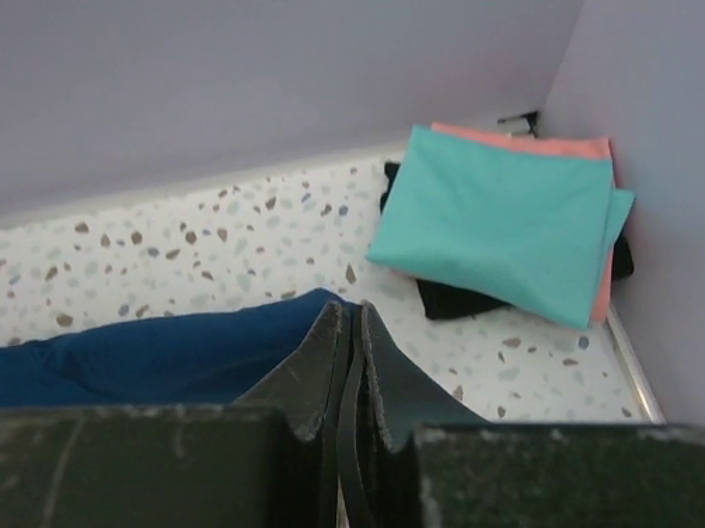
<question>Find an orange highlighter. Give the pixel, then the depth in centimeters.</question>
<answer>can't see any orange highlighter</answer>
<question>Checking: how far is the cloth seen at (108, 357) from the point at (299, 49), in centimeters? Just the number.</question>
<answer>39.9</answer>
